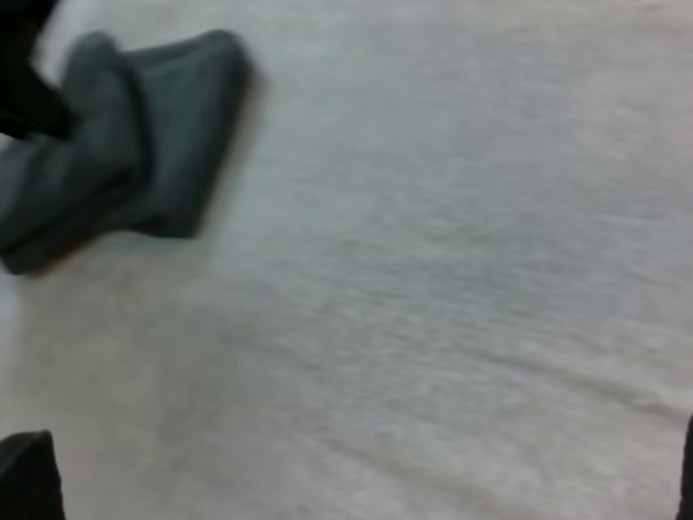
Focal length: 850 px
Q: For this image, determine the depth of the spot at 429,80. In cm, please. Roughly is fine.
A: Close to 53 centimetres.
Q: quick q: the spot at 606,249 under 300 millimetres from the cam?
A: No
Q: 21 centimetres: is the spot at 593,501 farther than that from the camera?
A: Yes
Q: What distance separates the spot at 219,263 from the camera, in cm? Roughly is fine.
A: About 55 centimetres from the camera.
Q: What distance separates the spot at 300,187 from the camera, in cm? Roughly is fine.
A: It's roughly 54 centimetres from the lens.
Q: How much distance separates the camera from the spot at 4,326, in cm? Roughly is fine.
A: It's roughly 63 centimetres from the lens.
